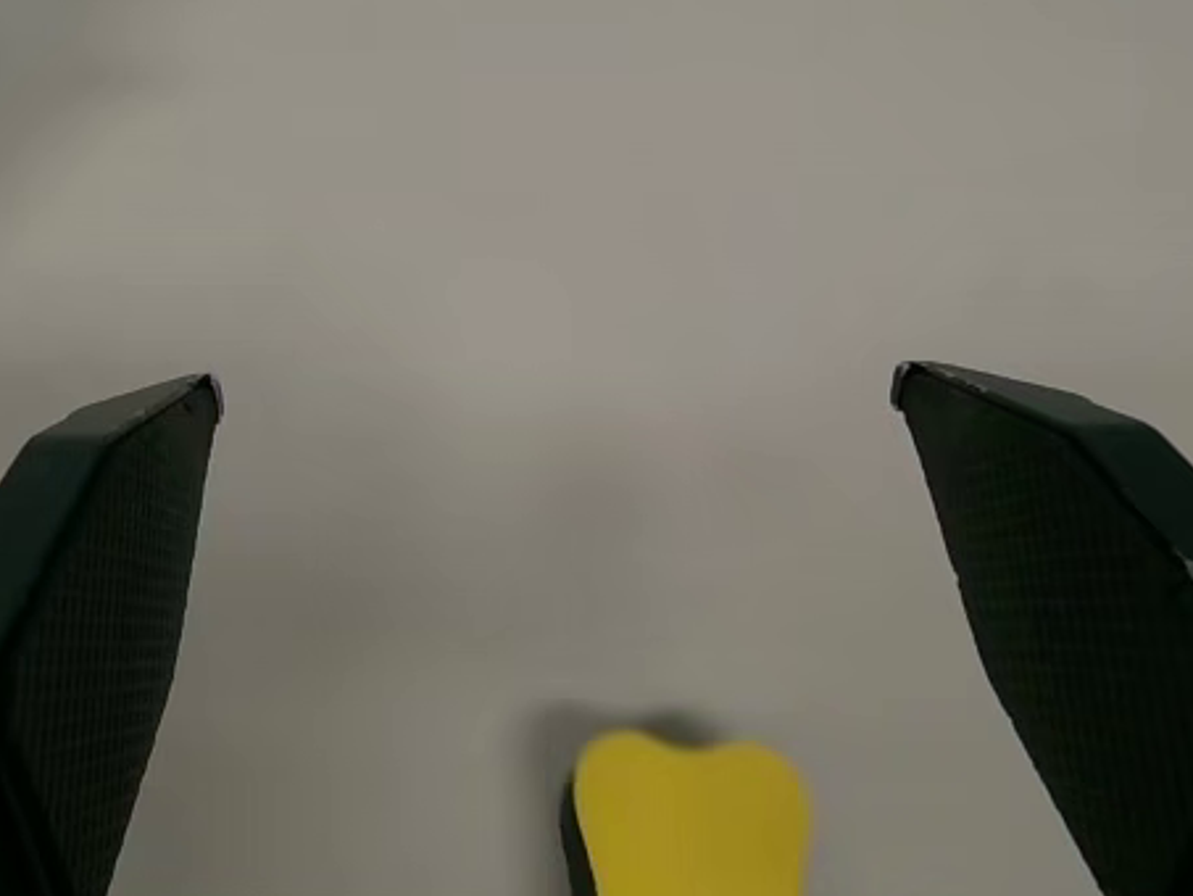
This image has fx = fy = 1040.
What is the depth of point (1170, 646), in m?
0.065
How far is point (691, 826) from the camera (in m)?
0.157
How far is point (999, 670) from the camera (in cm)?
8.7
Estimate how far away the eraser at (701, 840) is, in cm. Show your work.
True size: about 3.5 cm
Opposite edges: (580, 840), (809, 840)
Size in pixels = 809 - 580 = 229 px
Distance from the camera = focal length * true size / size in pixels = 1040 * 3.5 / 229 = 15.9 cm
